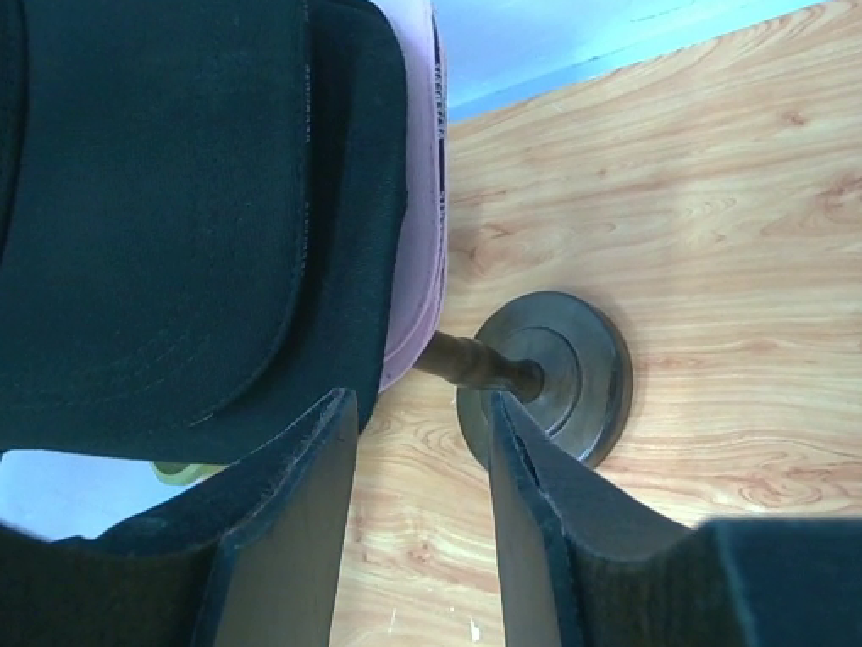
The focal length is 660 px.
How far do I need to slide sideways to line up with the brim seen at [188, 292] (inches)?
2.4 in left

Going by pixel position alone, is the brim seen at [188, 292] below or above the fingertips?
above

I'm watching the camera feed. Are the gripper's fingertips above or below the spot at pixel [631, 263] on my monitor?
below

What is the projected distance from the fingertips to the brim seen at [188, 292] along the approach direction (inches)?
about 1.3 in

